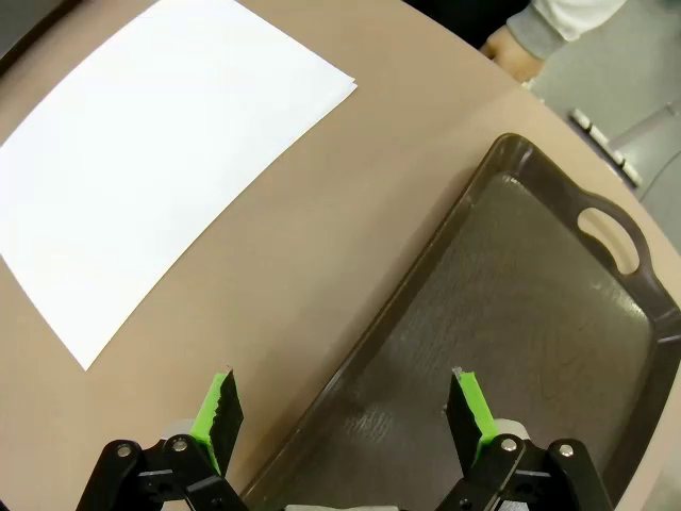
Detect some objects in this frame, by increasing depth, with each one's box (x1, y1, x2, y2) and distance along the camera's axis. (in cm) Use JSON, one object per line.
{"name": "white paper sheet", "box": [0, 0, 354, 368], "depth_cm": 25.2}
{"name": "brown plastic tray", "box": [244, 134, 681, 511], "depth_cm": 27.1}

